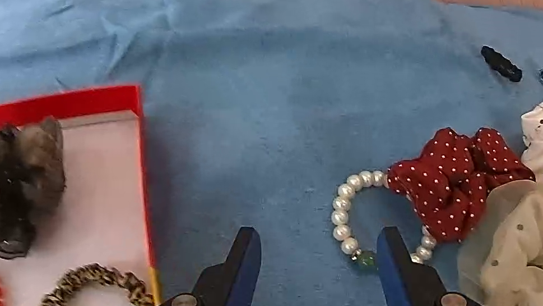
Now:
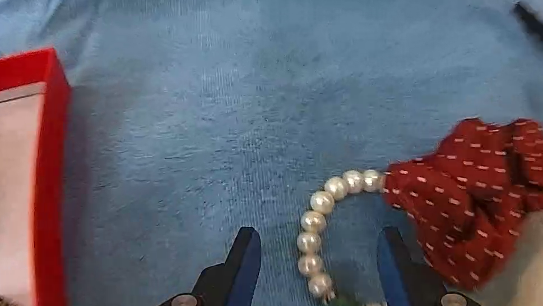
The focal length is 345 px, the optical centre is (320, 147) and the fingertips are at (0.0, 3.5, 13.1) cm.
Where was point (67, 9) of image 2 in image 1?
[130, 58]
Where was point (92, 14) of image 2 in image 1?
[152, 64]
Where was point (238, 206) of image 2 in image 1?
[288, 196]
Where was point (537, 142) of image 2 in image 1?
[495, 142]
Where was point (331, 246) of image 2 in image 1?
[355, 220]
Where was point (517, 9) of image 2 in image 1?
[483, 53]
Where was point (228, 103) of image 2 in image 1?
[273, 128]
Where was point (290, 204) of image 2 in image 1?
[324, 193]
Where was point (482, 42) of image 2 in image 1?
[456, 79]
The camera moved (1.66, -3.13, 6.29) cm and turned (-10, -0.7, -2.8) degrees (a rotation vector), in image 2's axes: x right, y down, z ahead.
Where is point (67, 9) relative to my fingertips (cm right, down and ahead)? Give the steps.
Same point in image 1: (130, 58)
Lens distortion: too large to triangulate
Depth by eye ≈ 16.2 cm
Right of the camera ≈ -16.1 cm
Down from the camera ≈ -8.8 cm
Offset = (right, down, depth) - fingertips = (-16.1, -8.8, 16.2) - (0.0, 3.5, 13.1) = (-16.1, -12.3, 3.1) cm
Would closing now pinch that exact spot? no
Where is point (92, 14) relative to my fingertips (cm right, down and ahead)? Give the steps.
Same point in image 1: (152, 64)
Lens distortion: too large to triangulate
Depth by eye ≈ 16.8 cm
Right of the camera ≈ -14.2 cm
Down from the camera ≈ -8.2 cm
Offset = (right, down, depth) - fingertips = (-14.2, -8.2, 16.8) - (0.0, 3.5, 13.1) = (-14.2, -11.7, 3.7) cm
Would closing now pinch that exact spot? no
